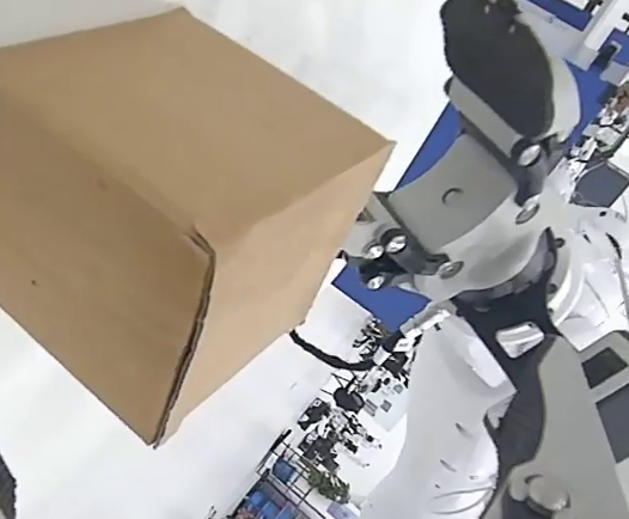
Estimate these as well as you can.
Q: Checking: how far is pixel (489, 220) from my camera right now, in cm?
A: 24.9 centimeters
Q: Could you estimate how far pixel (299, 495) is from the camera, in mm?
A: 6775 millimeters
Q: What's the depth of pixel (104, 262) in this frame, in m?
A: 0.128 meters
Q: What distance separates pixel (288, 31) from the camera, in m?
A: 0.249 meters
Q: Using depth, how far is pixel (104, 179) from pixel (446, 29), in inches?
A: 5.9 inches
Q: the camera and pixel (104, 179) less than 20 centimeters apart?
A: yes
